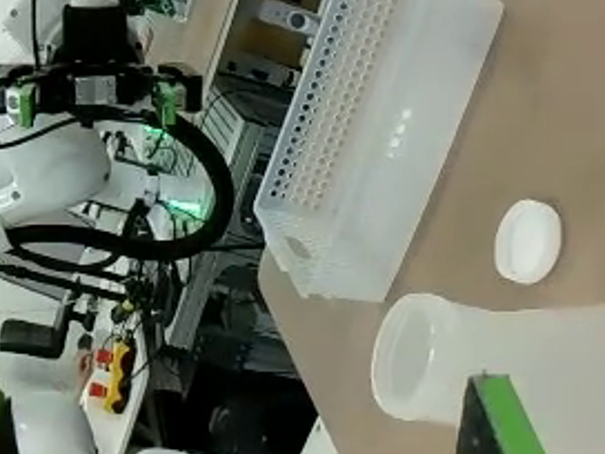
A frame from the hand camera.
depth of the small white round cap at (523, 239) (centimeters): 51.6
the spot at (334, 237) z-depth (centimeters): 64.0
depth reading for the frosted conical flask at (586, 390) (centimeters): 30.2
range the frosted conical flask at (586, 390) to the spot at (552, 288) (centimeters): 19.1
